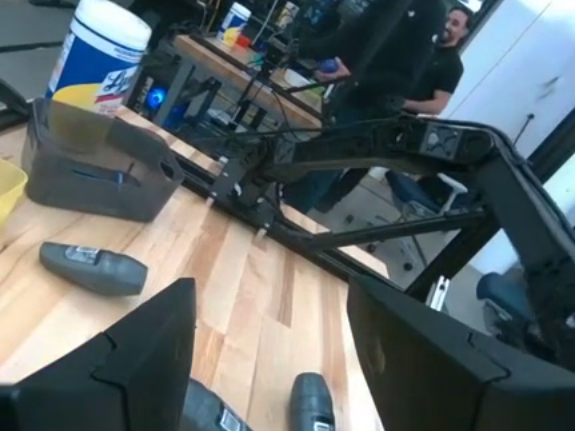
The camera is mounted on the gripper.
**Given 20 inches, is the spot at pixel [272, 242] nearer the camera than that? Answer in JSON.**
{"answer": false}

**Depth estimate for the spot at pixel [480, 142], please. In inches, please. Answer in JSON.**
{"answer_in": 18.3}

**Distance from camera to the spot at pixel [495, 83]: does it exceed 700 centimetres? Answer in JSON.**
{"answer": false}

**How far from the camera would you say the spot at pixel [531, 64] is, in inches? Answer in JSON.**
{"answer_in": 167.9}

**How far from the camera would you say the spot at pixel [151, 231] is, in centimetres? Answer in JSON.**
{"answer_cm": 58.6}

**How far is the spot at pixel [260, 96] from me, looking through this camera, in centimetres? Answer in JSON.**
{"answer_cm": 188.7}

